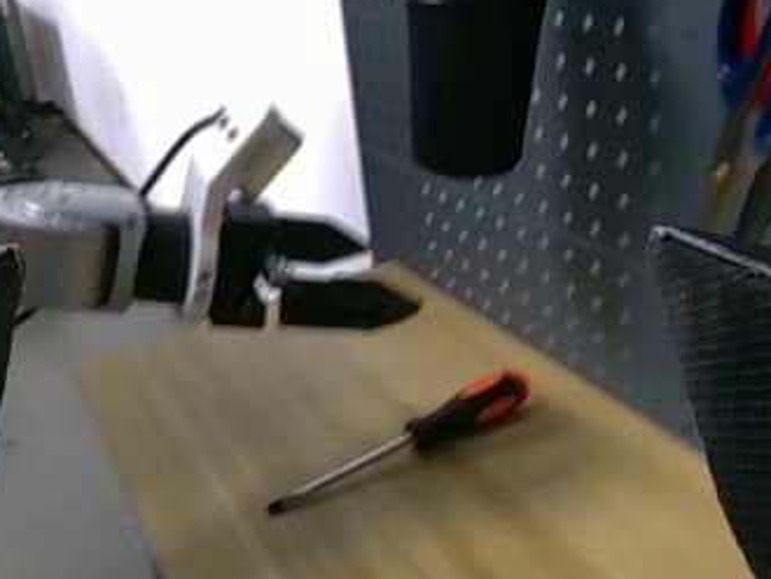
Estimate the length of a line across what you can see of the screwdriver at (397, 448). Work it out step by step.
Physical size ≈ 17.9 cm
Edge pixels: (269, 513), (526, 384)
Size in pixels = √((526 - 269)² + (513 - 384)²) = 288 px
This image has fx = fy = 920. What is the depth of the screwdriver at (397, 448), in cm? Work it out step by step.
Depth = focal length · physical size / size in pixels = 920 · 17.9 / 288 = 57.2 cm
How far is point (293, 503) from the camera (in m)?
0.532
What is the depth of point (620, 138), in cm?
48.3
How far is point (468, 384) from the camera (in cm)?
61.3
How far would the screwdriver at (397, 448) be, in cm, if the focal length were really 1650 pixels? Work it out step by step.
Depth = focal length · physical size / size in pixels = 1650 · 17.9 / 288 = 102.6 cm
